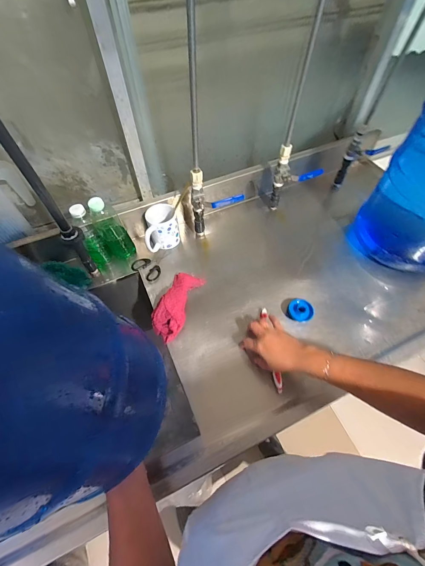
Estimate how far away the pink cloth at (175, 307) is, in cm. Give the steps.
Opposite edges: (196, 277), (164, 343)
True size ≈ 17.6 cm
Apparent size = √((196 − 164)² + (343 − 277)²) = 73 px
Focal length ≈ 270 px
Distance = focal length × true size / apparent size = 270 × 17.6 / 73 = 65.1 cm
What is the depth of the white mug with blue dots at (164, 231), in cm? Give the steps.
Opposite edges: (162, 203), (162, 250)
True size ≈ 12.8 cm
Apparent size = 250 − 203 = 47 px
Distance = focal length × true size / apparent size = 270 × 12.8 / 47 = 73.5 cm
